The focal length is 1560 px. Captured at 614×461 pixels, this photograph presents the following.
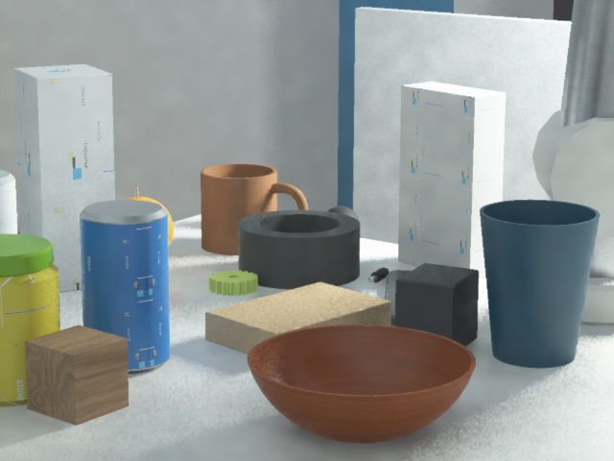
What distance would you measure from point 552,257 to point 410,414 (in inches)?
8.63

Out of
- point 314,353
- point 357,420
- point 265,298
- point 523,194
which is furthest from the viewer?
point 523,194

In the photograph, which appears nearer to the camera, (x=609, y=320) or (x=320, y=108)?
(x=609, y=320)

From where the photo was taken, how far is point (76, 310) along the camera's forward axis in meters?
1.337

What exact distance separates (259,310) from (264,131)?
2.822 metres

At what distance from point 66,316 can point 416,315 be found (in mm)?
308

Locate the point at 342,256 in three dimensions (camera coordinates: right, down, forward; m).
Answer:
(0.033, 0.024, 1.414)

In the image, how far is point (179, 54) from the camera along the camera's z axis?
4021 millimetres

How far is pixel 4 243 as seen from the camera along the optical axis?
1114 mm

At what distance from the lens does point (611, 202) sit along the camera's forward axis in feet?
4.210

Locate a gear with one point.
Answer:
(233, 282)

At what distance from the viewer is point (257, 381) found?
3.400 ft

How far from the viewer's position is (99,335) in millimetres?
1101

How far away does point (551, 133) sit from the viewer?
1.336 m

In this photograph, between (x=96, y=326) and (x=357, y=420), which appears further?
(x=96, y=326)

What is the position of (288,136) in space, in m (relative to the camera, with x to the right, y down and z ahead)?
(-0.049, -0.244, 4.058)

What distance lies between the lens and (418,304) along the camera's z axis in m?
1.215

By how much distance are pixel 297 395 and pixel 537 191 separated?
2.794 feet
